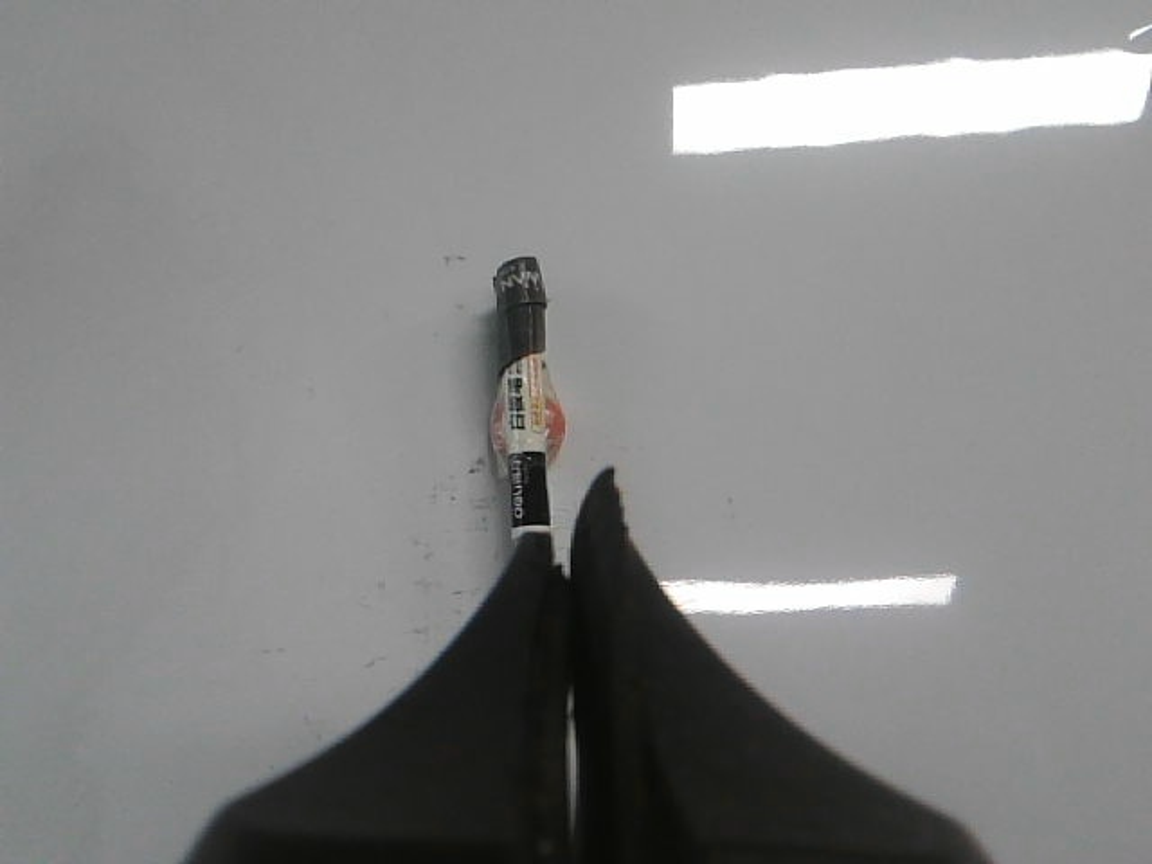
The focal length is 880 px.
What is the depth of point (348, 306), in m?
0.379
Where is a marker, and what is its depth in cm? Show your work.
Position in the image: (526, 413)
Endpoints: (495, 398), (555, 398)
Span in the image = 555 - 495 = 60 px
Real span ≈ 2.3 cm
Depth = focal length × real span / span in the image = 880 × 2.3 / 60 = 33.7 cm
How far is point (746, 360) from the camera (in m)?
0.368
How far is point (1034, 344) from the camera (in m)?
0.368
